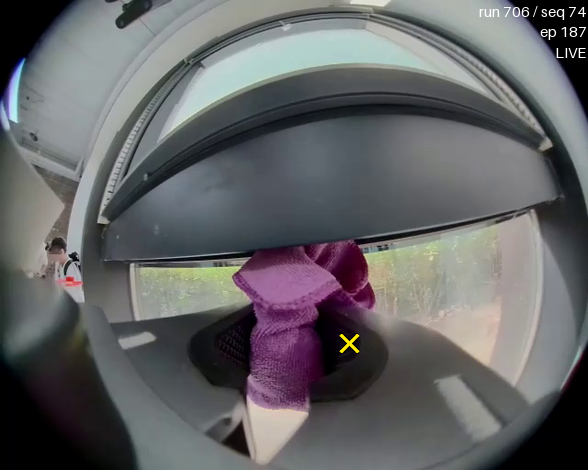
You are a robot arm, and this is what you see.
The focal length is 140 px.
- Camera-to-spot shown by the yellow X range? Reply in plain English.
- Maybe 0.067 m.
